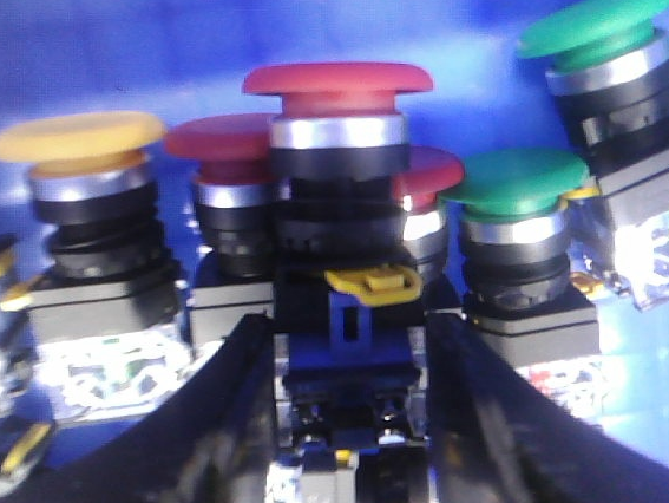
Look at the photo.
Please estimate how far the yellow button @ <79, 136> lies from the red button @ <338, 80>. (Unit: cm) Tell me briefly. 5.9 cm
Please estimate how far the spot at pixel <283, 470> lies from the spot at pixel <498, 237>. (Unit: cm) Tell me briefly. 8.6 cm
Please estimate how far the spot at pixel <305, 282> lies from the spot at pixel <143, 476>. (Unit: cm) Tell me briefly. 5.7 cm
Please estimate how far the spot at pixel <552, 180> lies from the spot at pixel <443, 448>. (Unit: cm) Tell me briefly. 7.0 cm
